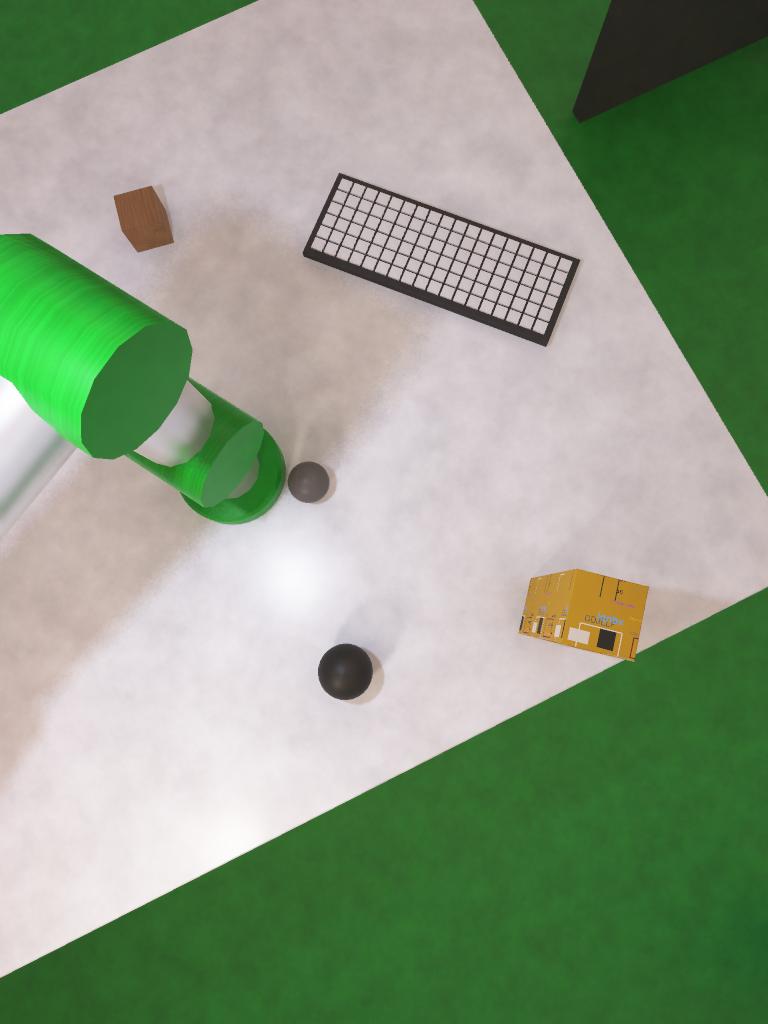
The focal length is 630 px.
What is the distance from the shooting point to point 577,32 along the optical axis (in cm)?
191.3

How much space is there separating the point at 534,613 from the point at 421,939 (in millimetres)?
1236

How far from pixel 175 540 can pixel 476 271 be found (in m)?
0.540

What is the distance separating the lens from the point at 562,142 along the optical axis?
1860mm

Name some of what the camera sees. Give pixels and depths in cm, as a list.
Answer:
- keyboard [442,259]: 86.5 cm

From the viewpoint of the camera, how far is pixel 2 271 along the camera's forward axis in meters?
0.381

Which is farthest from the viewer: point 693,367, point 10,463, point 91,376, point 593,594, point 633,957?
point 693,367

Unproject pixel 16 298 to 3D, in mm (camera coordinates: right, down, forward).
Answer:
(-219, -127, 378)

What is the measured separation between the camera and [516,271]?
860 mm

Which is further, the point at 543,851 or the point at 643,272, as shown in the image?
the point at 643,272

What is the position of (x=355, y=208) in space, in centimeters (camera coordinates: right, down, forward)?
(-3.9, -42.0, 87.9)

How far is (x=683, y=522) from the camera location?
82.2 cm

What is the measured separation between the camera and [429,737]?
31.09 inches

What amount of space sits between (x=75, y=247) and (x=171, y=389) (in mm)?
598

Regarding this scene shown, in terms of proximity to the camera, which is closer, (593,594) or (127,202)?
(593,594)

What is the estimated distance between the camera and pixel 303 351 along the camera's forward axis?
2.845 ft

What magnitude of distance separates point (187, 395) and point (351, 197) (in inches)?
19.60

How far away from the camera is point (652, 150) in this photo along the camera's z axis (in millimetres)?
1851
